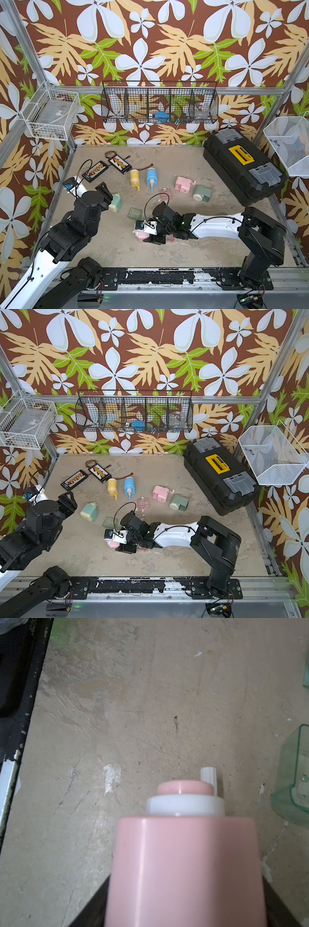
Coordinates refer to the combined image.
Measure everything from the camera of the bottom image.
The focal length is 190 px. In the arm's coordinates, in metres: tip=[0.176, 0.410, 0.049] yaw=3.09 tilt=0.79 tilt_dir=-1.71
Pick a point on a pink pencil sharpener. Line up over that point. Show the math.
Pink pencil sharpener: pixel (185, 858)
Where the gripper would land: (183, 871)
Error right in the image: about -0.004 m
Error up in the image: about 0.011 m
Image right, in the arm's axes = (cos(yaw), sin(yaw)) = (cos(3.09), sin(3.09)) = (-0.999, 0.052)
Image up, in the arm's axes = (-sin(yaw), cos(yaw)) = (-0.052, -0.999)
Move = error right * image right + error up * image up = -0.004 * (-0.999, 0.052) + 0.011 * (-0.052, -0.999) = (0.003, -0.011) m
Goal = tip + move = (0.176, 0.410) + (0.003, -0.011) = (0.179, 0.399) m
Distance to move = sqrt(0.003^2 + (-0.011)^2) = 0.011 m
Lined up already (within 0.02 m)? 0.011 < 0.02, so yes
